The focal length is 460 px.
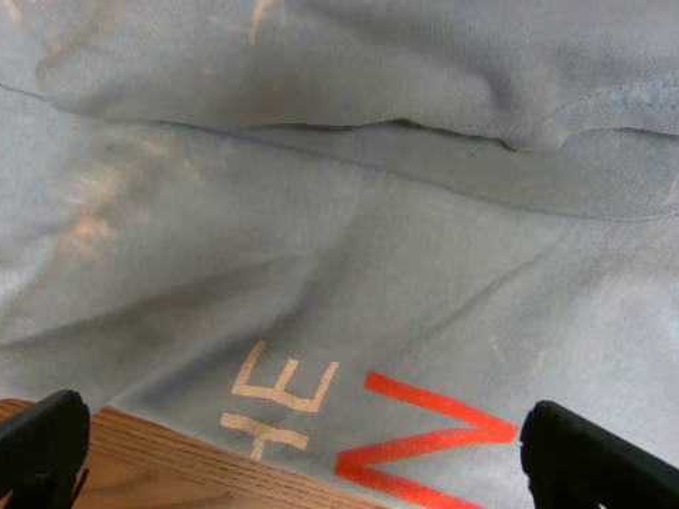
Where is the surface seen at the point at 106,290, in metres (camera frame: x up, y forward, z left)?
(-0.013, 0.157, 0.082)

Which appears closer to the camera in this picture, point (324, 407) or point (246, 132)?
point (246, 132)

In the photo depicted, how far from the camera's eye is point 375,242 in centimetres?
15.6

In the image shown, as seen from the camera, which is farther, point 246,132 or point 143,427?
point 143,427

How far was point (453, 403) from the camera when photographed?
16.8 centimetres

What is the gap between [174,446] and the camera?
0.18 metres

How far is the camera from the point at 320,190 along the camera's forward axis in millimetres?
150

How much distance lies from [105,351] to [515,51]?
0.527 ft

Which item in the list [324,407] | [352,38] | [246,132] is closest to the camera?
[352,38]

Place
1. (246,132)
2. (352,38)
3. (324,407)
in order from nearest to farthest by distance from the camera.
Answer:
(352,38), (246,132), (324,407)

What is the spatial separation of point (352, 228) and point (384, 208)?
0.040 feet

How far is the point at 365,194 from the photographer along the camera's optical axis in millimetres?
151

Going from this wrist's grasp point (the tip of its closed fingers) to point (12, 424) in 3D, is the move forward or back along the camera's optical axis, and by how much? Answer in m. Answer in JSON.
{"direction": "back", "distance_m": 0.024}

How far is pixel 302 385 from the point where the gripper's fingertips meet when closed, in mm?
72

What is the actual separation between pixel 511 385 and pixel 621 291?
0.156 ft

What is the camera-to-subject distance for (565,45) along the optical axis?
117mm

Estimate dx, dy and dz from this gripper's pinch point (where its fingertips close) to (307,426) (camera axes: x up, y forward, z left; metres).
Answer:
(-0.030, 0.075, 0.005)

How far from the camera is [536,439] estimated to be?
0.306 ft

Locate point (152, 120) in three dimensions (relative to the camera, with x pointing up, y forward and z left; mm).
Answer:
(43, 145, 61)

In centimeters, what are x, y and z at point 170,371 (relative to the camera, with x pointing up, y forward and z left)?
(-4.2, 16.2, 6.1)

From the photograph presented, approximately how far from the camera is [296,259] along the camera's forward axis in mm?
155

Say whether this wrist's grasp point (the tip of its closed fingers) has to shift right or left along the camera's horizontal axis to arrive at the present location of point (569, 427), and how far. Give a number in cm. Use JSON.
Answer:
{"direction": "right", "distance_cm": 4.8}

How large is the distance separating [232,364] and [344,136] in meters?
0.09

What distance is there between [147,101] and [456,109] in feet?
0.28

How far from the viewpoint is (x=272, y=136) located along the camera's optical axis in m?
0.14

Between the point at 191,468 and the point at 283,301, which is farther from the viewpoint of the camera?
the point at 191,468

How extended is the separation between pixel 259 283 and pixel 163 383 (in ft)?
0.17
